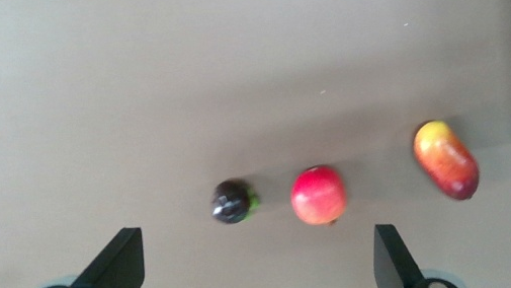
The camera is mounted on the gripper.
Which way, left or right in the camera's view, would the apple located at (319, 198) move if kicked on the side turned away from the elongated red-yellow fruit located at (442, 155)?
[a] left
[b] right
[b] right
Suppose a coordinate system puts the elongated red-yellow fruit located at (442, 155) at a lower x than the apple. Toward which image side, right or left, does x increase?
[a] right
[b] left
[b] left
